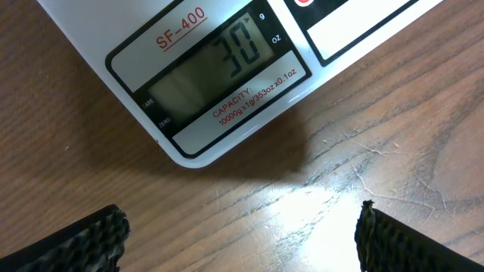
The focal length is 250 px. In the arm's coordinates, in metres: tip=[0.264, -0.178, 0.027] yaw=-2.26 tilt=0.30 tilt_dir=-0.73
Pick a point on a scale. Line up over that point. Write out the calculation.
Scale: at (207, 63)
Spot straight below the gripper: (241, 187)
Offset right in the picture ≈ -0.014 m
Offset up in the picture ≈ 0.061 m
Picture right, in the arm's axes = (cos(yaw), sin(yaw)) = (cos(-2.26), sin(-2.26)) = (-0.636, -0.772)
Picture up, in the arm's axes = (-sin(yaw), cos(yaw)) = (0.772, -0.636)
Move = offset right · picture right + offset up · picture up = -0.014 · (-0.636, -0.772) + 0.061 · (0.772, -0.636) = (0.056, -0.028) m
Goal = tip + move = (0.264, -0.178) + (0.056, -0.028) = (0.320, -0.206) m
Distance to move = √(0.056² + (-0.028)²) = 0.063 m
Lined up already (within 0.02 m)? 0.063 ≥ 0.02, so no
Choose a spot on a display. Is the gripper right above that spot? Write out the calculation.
Display: at (187, 90)
Spot straight below the gripper: (241, 187)
Offset right in the picture ≈ -0.024 m
Offset up in the picture ≈ 0.051 m
Picture right, in the arm's axes = (cos(yaw), sin(yaw)) = (cos(-2.26), sin(-2.26)) = (-0.636, -0.772)
Picture up, in the arm's axes = (-sin(yaw), cos(yaw)) = (0.772, -0.636)
Move = offset right · picture right + offset up · picture up = -0.024 · (-0.636, -0.772) + 0.051 · (0.772, -0.636) = (0.055, -0.014) m
Goal = tip + move = (0.264, -0.178) + (0.055, -0.014) = (0.319, -0.192) m
Distance to move = √(0.055² + (-0.014)²) = 0.057 m
Lined up (within 0.02 m)? 0.057 ≥ 0.02, so no
